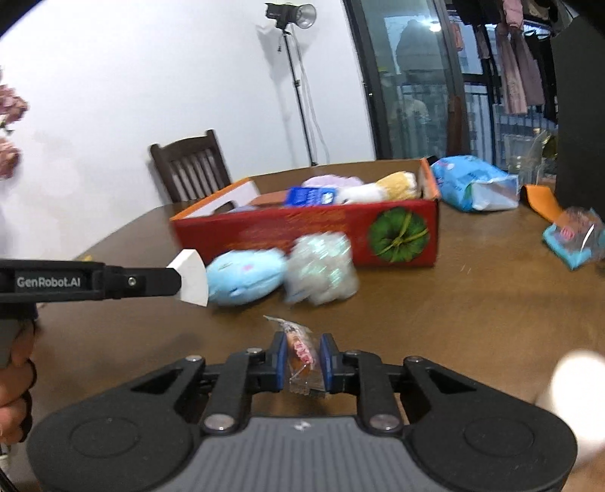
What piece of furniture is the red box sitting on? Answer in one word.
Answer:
Table
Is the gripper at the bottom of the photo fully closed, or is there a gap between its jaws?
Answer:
It is partly open, with a gap between its jaws.
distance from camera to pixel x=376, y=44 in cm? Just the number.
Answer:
139.6
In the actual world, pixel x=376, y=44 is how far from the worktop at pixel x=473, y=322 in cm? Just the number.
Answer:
203.5
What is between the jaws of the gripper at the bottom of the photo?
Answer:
A small packet in clear plastic wrapping is between the jaws.
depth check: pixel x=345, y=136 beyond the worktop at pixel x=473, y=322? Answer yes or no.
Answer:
Yes.
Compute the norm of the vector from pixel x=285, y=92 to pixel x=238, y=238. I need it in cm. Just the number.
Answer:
183.7
